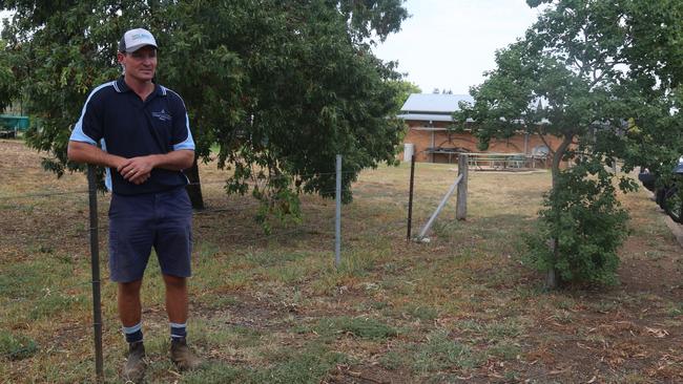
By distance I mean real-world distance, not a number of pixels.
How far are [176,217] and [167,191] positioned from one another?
5.9 inches

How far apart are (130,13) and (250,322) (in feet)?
13.2

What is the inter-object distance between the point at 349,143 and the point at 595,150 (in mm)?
3935

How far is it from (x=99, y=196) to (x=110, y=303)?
8.48 m

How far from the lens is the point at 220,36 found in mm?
7215

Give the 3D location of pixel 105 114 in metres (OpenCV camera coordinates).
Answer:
(-1.23, -0.40, 3.34)

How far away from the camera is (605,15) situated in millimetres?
5383

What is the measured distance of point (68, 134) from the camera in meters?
7.17

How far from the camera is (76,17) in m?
7.20

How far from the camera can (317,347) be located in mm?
4223

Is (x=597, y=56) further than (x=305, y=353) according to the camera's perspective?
Yes

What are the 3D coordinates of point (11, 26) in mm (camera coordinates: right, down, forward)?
(-4472, -2239, 8656)

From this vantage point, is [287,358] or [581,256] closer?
[287,358]

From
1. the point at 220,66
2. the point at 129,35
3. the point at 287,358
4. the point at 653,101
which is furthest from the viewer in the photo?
the point at 220,66

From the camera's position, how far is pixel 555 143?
23.6 feet

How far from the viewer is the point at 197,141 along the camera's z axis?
7438mm

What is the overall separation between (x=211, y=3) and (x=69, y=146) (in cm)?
408

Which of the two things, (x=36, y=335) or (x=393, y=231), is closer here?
(x=36, y=335)

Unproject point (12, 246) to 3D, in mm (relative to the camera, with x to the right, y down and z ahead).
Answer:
(-4051, 666, 7867)

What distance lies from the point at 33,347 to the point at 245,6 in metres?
4.54

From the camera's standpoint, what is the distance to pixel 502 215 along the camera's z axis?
11867mm

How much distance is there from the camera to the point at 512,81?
5.70 metres

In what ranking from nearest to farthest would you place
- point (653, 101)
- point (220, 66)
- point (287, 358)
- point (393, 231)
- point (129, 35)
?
point (129, 35) → point (287, 358) → point (653, 101) → point (220, 66) → point (393, 231)
